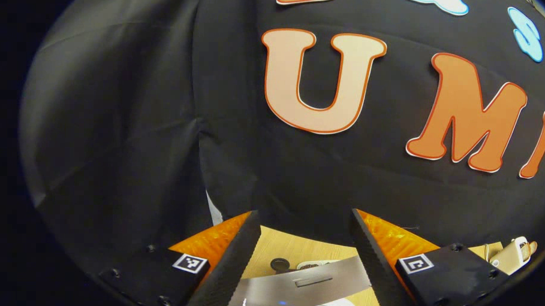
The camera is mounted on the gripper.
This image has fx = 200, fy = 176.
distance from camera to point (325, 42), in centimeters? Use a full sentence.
Point (325, 42) appears at a camera distance of 38 cm.
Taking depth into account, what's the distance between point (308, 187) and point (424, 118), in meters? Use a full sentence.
The actual distance between point (308, 187) and point (424, 118) is close to 0.41 m.
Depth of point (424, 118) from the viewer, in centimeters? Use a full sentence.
Point (424, 118) lies at roughly 33 cm from the camera.
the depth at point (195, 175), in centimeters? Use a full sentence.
The camera sees point (195, 175) at a depth of 75 cm.
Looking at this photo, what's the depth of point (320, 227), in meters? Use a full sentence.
Along the camera's viewing axis, point (320, 227) is 0.66 m out.
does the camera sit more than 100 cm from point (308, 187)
no
